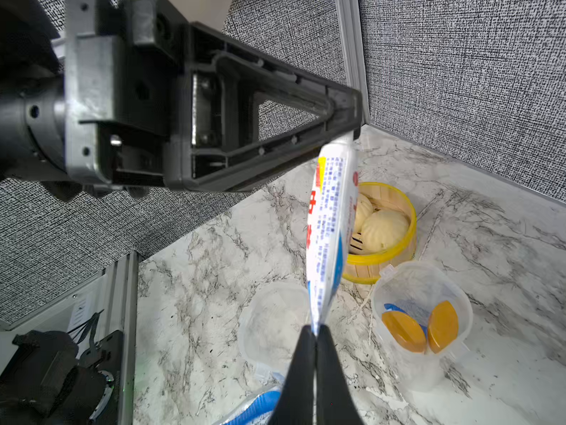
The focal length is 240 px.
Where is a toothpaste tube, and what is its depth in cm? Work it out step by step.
Location: (335, 184)
Endpoints: (307, 230), (350, 236)
Apparent size = sqrt((350 - 307)**2 + (236 - 230)**2) = 43 px
Actual size ~ 1.9 cm
Distance from the camera = focal length * actual size / apparent size = 240 * 1.9 / 43 = 10.6 cm
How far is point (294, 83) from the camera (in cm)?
11.5
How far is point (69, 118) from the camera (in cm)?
8.5
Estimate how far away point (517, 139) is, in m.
0.441
